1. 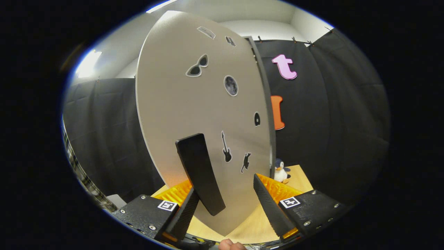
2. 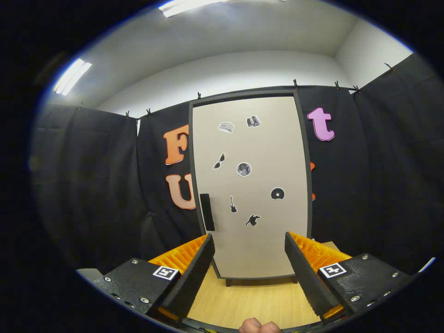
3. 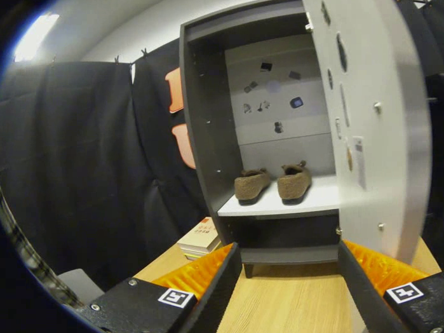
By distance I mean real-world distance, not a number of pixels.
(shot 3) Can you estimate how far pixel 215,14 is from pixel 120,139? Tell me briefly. The distance of pixel 120,139 from pixel 215,14 is about 101.9 cm.
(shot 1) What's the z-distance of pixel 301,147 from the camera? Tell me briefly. Pixel 301,147 appears at a camera distance of 74.5 cm.
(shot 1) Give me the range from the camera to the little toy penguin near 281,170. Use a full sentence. Seen from the camera, the little toy penguin near 281,170 lies at a depth of 57.7 cm.
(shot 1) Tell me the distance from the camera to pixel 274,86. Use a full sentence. The estimated depth of pixel 274,86 from the camera is 73.0 cm.
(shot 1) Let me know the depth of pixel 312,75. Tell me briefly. The picture puts pixel 312,75 at a depth of 61.2 cm.
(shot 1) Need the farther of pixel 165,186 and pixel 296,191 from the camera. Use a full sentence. Between pixel 165,186 and pixel 296,191, the more distant from the lens is pixel 165,186.
